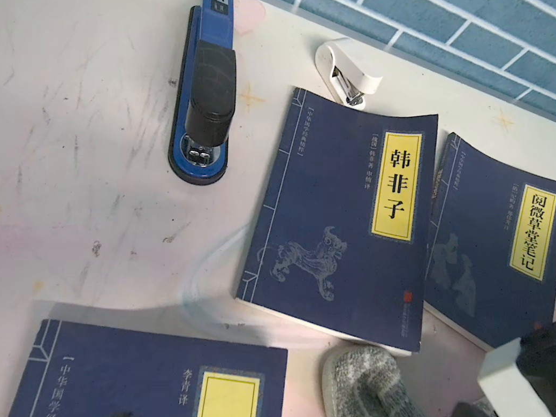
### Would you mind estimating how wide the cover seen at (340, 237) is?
12.5 centimeters

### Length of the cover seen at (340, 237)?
17.8 centimeters

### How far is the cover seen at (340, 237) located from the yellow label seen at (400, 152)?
9.0 centimeters

